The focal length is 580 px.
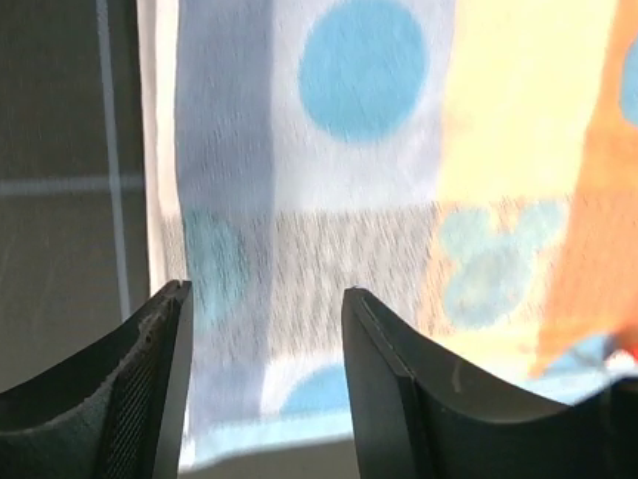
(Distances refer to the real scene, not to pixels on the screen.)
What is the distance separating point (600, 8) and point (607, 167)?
2.43 inches

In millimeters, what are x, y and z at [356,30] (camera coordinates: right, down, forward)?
(12, -66, 183)

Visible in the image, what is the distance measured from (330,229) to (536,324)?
0.109 m

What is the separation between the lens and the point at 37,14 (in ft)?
0.519

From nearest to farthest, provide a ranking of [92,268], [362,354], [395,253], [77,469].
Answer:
1. [77,469]
2. [362,354]
3. [92,268]
4. [395,253]

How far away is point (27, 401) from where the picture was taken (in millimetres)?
73

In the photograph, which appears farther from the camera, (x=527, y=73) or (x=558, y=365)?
(x=558, y=365)

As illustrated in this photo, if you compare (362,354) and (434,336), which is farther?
(434,336)

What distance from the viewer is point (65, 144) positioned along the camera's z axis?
174 mm

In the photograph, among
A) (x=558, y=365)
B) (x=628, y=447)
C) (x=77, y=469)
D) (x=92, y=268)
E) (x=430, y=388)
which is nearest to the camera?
(x=628, y=447)

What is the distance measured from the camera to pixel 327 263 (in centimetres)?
21.3

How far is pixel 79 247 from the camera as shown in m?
0.188

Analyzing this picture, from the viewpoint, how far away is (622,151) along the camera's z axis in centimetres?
23.5

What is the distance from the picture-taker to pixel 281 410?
235 millimetres

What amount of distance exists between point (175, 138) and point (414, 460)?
135mm

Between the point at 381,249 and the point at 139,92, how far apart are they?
102 mm

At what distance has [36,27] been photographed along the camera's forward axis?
16.0 cm

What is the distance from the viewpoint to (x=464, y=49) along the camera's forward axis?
19.8 cm

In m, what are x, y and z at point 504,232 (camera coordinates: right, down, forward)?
(0.072, -0.003, 0.233)

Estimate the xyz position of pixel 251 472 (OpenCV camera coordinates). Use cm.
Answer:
(-2.9, 10.0, 24.9)

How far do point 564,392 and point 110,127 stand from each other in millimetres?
230

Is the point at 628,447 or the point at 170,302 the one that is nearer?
the point at 628,447

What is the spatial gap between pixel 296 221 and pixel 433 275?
6.2 cm
